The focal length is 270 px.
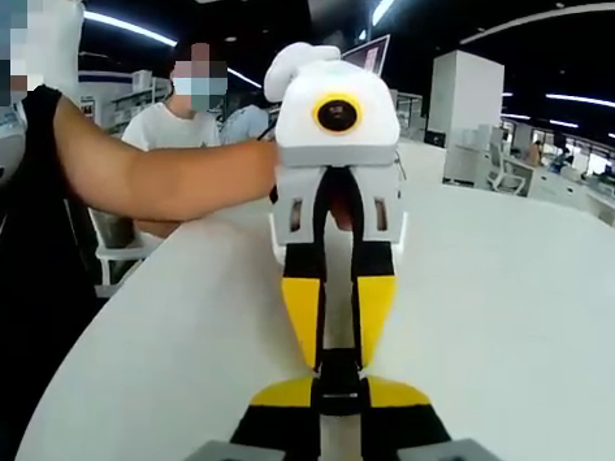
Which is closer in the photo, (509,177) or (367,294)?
(367,294)

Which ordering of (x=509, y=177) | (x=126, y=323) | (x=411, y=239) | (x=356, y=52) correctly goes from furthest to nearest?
(x=509, y=177), (x=356, y=52), (x=411, y=239), (x=126, y=323)

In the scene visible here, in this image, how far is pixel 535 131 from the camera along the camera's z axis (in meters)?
3.70

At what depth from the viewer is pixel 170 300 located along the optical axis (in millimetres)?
195

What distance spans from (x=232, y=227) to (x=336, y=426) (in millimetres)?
271

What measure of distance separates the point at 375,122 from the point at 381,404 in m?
0.14

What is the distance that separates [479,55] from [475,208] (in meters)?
4.96

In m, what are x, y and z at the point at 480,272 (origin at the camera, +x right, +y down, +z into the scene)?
(0.174, 0.039, 0.233)

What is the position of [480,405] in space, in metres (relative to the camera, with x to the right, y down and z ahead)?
(0.091, 0.094, 0.101)

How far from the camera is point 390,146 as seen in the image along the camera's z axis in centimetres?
14.6

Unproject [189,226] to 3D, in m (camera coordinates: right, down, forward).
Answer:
(-0.159, -0.008, 0.341)

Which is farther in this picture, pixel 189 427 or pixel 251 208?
pixel 251 208

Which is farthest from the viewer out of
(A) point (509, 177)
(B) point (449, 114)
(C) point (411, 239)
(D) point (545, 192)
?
(B) point (449, 114)

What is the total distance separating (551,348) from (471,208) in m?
0.36

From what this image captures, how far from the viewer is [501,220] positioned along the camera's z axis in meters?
0.39

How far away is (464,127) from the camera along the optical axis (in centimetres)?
381.7

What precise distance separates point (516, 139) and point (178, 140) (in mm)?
5975

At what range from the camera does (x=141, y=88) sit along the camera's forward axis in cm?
386.9

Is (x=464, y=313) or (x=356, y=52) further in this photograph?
(x=356, y=52)

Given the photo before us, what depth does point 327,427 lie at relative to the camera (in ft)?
0.34

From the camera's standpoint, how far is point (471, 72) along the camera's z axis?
11.315ft

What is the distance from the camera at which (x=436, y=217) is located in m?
0.38

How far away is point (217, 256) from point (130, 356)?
0.14 m
